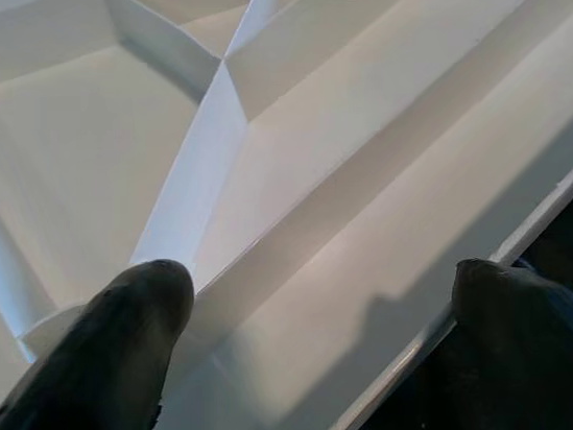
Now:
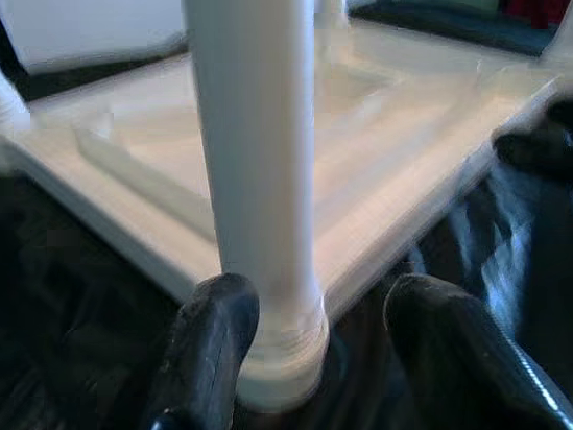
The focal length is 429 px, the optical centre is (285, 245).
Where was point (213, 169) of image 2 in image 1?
moved
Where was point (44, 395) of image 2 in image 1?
out of view
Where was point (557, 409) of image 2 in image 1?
on the gripper
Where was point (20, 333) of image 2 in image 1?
out of view
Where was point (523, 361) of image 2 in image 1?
on the gripper
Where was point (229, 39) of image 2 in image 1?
out of view
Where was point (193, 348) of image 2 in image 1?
on the gripper
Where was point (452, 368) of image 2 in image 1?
on the gripper
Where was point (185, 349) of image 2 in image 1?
on the gripper
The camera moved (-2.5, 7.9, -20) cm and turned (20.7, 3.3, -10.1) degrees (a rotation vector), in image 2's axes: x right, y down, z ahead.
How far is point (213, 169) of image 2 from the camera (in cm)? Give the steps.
Same point in image 1: it moved, so can't triangulate
Depth ≈ 13.8 cm
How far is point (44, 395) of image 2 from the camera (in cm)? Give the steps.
Same point in image 1: out of view, so can't triangulate
Depth ≈ 19.7 cm
